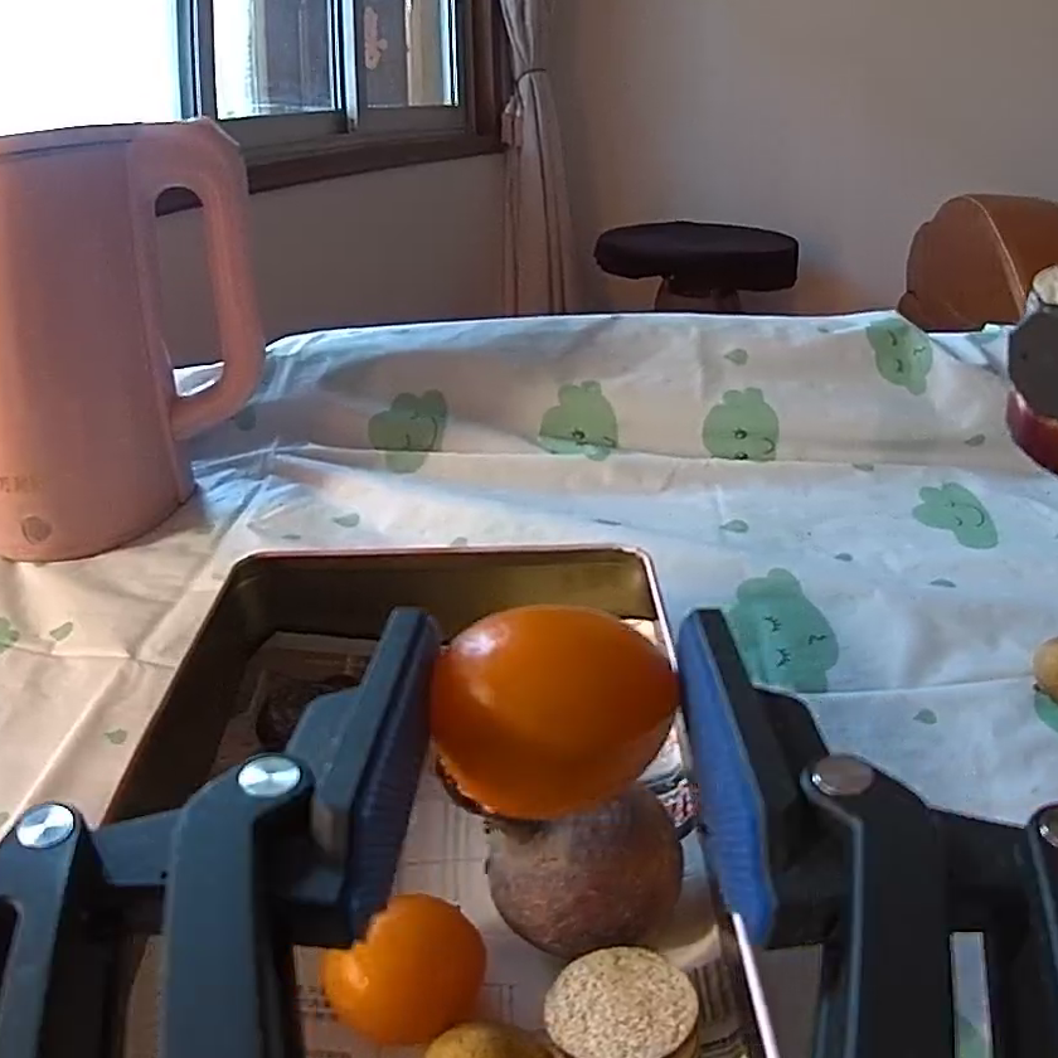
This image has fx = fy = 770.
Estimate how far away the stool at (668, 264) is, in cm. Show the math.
Real size ≈ 56.4 cm
Edges: (597, 263), (797, 268)
Size in the image = sqrt((797 - 597)^2 + (268 - 263)^2) = 200 px
Depth = focal length * real size / size in the image = 770 * 56.4 / 200 = 217.1 cm
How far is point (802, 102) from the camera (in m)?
2.240
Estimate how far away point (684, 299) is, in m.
2.157
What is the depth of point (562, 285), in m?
2.465
